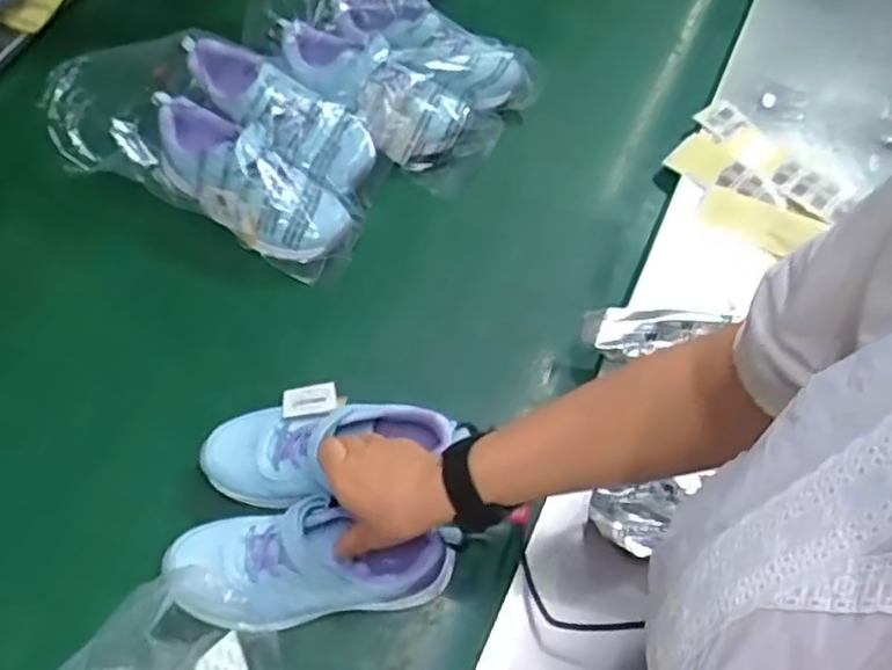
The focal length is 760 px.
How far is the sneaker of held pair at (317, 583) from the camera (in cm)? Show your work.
Edge pixels: (168, 593), (454, 545)
Physical span ≈ 23.9 cm
Span in the image = √((454 − 168)² + (593 − 545)²) = 290 px
Distance from the camera = focal length × physical span ÷ span in the image = 760 × 23.9 ÷ 290 = 62.6 cm
